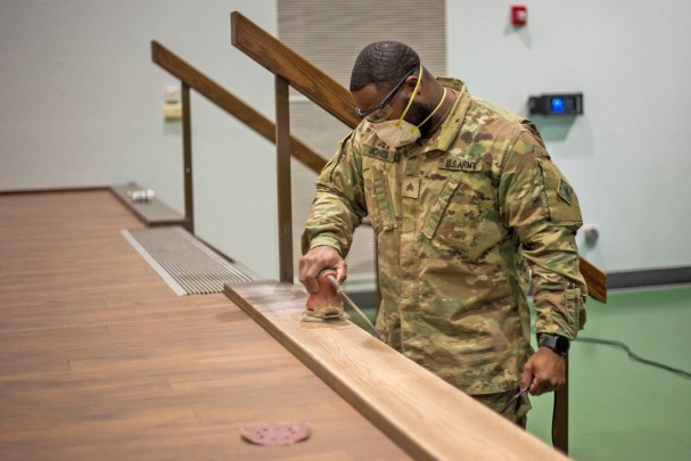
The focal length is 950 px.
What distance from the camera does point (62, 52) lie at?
20.4 ft

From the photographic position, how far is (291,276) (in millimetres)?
3053

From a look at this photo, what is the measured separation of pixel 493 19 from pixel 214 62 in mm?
2076

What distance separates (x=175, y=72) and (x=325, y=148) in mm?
2128

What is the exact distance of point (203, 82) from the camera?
4755 millimetres

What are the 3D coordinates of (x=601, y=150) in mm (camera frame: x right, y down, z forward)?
(1979, -616, 7342)

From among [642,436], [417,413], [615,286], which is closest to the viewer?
[417,413]

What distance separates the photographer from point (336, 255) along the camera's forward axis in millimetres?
2410

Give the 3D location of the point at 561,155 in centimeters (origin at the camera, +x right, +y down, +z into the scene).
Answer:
(165, -57, 726)

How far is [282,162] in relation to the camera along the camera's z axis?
9.96 ft

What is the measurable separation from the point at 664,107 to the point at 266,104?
10.4ft

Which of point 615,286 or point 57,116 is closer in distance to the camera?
point 57,116

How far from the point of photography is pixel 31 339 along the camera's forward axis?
2.39 m

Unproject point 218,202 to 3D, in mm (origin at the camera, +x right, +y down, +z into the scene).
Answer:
(-906, -202, 6748)

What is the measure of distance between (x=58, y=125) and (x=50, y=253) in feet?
8.89

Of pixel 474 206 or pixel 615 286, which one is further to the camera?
pixel 615 286

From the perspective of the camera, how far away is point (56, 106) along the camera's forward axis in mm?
6264

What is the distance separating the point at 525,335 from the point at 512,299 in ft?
0.36

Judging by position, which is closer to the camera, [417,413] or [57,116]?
[417,413]

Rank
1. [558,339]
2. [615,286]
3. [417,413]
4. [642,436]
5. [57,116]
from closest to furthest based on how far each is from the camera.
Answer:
[417,413]
[558,339]
[642,436]
[57,116]
[615,286]

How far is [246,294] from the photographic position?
9.12ft

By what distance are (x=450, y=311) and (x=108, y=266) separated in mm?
1538

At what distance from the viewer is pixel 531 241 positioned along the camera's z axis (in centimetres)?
231
